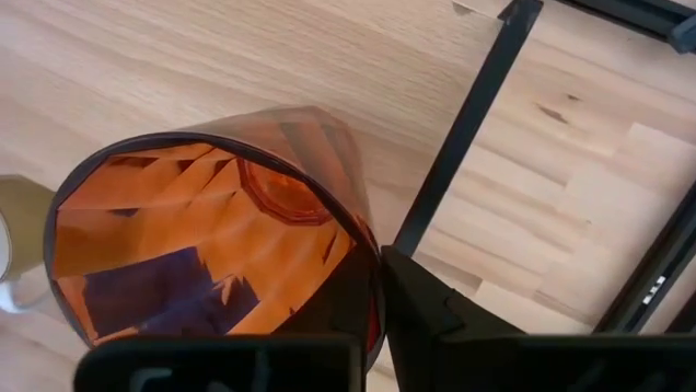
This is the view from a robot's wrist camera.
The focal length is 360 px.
Which sits closer to the camera, point x=65, y=104 or point x=644, y=81, in this frame? Answer in a sentence.
Answer:
In the depth comparison of point x=65, y=104 and point x=644, y=81, the closer one is point x=65, y=104.
Which is the far one, point x=62, y=122 or point x=29, y=220? Answer in a sentence.
Answer:
Between point x=62, y=122 and point x=29, y=220, the more distant from the lens is point x=29, y=220.
How far off is point x=399, y=27 from whoever took this picture? No need to be exact. Answer in a sentence.
Answer:
From the look of it, point x=399, y=27 is 0.19 m from the camera.
Give me the depth of point x=467, y=254. No need to be exact. Answer in a sentence.
Answer:
The camera is separated from point x=467, y=254 by 0.35 m.
If I'm looking through this camera, how far away is point x=506, y=214? No need to be exact. Answer in a sentence.
Answer:
Point x=506, y=214 lies at roughly 0.34 m from the camera.
Point x=506, y=214 from point x=65, y=104, distance? No need to be exact. Answer in a sentence.
Answer:
The straight-line distance between point x=506, y=214 and point x=65, y=104 is 0.37 m.
